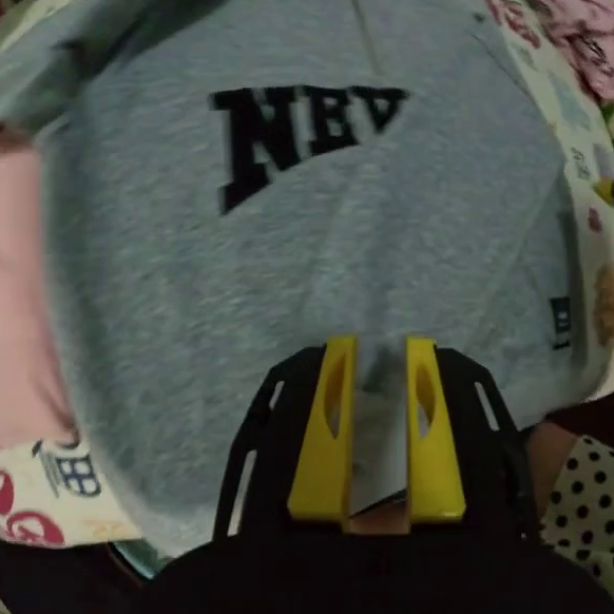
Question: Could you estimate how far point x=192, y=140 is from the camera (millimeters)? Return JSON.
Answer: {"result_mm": 303}

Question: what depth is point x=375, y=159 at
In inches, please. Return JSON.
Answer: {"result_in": 13.3}

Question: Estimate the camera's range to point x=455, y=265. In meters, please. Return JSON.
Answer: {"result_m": 0.356}

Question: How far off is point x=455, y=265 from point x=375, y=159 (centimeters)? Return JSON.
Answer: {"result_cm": 17.1}

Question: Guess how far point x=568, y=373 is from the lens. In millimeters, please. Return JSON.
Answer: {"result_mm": 413}

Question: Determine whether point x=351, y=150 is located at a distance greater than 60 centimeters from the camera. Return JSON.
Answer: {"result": false}

